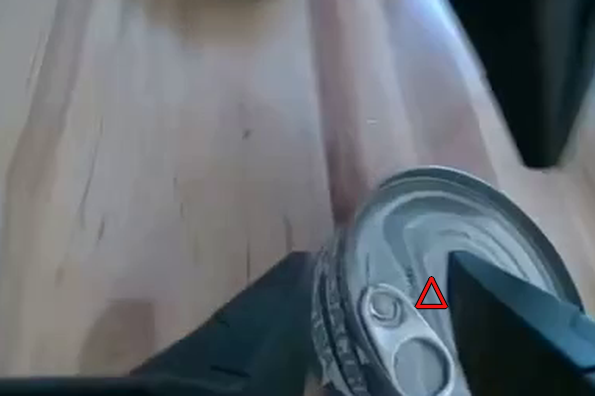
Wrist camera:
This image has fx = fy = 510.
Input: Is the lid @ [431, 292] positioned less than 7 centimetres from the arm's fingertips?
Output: Yep.
